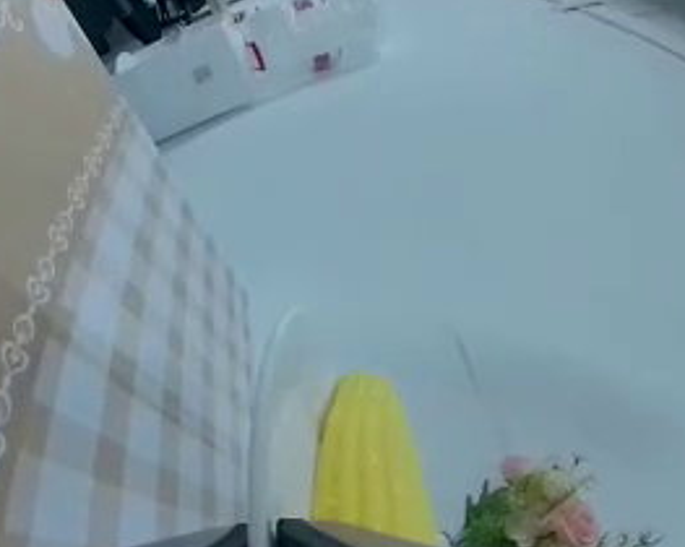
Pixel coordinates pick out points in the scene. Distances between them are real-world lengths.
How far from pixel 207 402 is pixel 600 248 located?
2.081 ft

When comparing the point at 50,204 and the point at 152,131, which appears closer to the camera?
the point at 50,204

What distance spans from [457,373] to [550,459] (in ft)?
0.521

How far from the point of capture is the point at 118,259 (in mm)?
300

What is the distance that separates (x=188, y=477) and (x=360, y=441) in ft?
0.740

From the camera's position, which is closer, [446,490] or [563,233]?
[446,490]

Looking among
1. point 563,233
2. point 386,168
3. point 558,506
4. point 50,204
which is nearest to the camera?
point 50,204

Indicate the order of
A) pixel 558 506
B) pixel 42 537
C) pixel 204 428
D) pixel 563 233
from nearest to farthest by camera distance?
pixel 42 537 < pixel 558 506 < pixel 204 428 < pixel 563 233

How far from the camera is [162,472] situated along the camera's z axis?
25.4 cm

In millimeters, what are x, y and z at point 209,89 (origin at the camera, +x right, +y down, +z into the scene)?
(-433, -647, 1263)

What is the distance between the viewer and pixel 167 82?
1209mm

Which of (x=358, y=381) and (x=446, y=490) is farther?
(x=446, y=490)

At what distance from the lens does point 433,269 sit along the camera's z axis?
654 mm

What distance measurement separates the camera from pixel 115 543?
176mm

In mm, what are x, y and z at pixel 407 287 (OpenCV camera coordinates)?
(104, 22, 638)

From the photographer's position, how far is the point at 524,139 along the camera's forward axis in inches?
33.92

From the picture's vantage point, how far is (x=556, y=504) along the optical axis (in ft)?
0.952

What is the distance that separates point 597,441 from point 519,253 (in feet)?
1.032

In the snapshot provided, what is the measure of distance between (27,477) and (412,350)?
1.608 ft

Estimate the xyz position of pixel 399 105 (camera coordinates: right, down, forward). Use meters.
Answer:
(0.167, -0.467, 1.091)

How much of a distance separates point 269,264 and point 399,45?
3.798 feet

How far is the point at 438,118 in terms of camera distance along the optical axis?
39.21 inches

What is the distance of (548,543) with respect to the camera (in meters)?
0.268
